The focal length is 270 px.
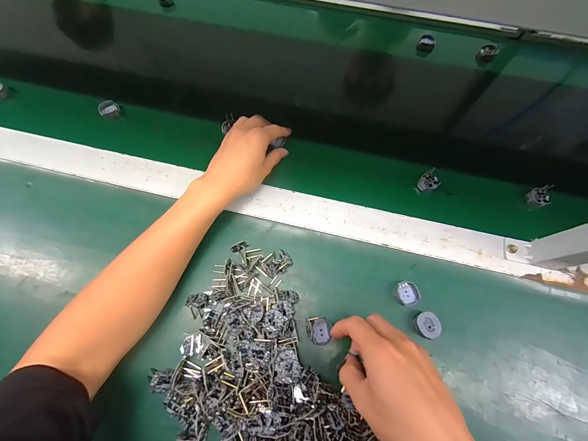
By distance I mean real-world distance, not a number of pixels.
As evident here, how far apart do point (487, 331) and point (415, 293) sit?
0.315 feet

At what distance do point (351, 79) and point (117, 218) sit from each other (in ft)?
3.136

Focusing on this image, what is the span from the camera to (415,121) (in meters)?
0.846

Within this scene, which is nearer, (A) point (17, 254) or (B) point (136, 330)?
(B) point (136, 330)

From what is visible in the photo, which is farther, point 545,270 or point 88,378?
point 545,270

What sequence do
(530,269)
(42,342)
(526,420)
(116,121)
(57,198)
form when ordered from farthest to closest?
(116,121) → (57,198) → (530,269) → (526,420) → (42,342)

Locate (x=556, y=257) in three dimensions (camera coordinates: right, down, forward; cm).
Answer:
(30.5, 4.3, 31.3)

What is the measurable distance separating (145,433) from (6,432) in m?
0.138

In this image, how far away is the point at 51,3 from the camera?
37.87 inches

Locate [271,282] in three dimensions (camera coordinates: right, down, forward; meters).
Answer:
(-0.028, 0.076, 0.335)

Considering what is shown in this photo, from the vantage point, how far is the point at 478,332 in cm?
31.9

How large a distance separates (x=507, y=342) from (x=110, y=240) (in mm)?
511

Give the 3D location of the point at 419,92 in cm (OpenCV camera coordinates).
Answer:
(38.2, -38.9, 81.9)

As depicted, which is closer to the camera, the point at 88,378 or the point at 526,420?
the point at 88,378

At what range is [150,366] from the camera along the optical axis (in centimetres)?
30.6

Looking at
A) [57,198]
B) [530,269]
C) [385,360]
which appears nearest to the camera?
[385,360]

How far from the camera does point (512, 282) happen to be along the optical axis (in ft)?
1.100

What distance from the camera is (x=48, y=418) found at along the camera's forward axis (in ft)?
0.647

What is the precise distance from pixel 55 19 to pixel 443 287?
60.30 inches

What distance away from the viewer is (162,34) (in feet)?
3.976

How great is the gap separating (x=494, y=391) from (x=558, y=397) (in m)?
0.068

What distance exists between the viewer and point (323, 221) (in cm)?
36.4

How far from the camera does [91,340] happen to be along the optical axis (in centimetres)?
25.3
